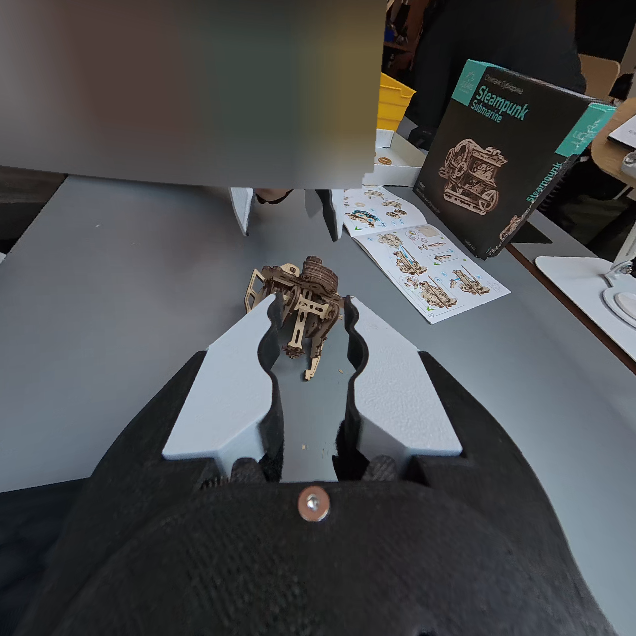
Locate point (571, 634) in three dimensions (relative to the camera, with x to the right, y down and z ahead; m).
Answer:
(0.035, 0.044, 0.037)

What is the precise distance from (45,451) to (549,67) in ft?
3.804

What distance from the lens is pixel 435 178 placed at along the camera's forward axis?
1.374ft

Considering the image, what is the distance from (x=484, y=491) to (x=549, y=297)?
0.385 metres

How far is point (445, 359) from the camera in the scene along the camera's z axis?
24.4cm

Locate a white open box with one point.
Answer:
(396, 161)

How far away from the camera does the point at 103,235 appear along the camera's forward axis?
270 millimetres

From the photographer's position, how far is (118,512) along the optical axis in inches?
2.07

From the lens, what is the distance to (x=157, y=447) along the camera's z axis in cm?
6.4

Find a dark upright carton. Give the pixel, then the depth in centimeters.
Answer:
(499, 155), 31.9 centimeters

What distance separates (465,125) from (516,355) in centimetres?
30.8

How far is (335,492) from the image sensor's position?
0.052m

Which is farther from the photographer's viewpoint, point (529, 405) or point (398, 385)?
point (529, 405)

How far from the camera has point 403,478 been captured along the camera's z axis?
68 mm

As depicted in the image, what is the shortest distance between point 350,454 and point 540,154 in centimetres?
34.9

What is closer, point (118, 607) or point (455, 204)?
point (118, 607)

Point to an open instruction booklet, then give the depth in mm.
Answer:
[423,254], 345 mm

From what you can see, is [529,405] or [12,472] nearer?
[12,472]

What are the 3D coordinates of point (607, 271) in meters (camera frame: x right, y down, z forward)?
(0.428, -0.068, 0.394)

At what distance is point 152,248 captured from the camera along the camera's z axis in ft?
0.888
